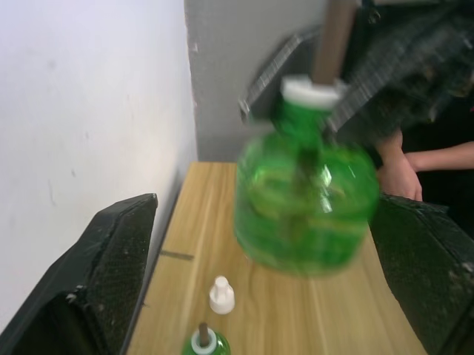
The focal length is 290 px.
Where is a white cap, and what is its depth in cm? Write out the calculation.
Location: (221, 295)
Edge pixels: (222, 276), (222, 313)
Apparent size = 313 − 276 = 37 px
Actual size ≈ 3.8 cm
Depth = focal length × actual size / apparent size = 290 × 3.8 / 37 = 29.8 cm
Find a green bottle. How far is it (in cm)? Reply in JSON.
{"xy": [206, 342], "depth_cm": 24.4}
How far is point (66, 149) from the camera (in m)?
0.23
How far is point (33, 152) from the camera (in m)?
0.19
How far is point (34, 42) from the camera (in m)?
0.19
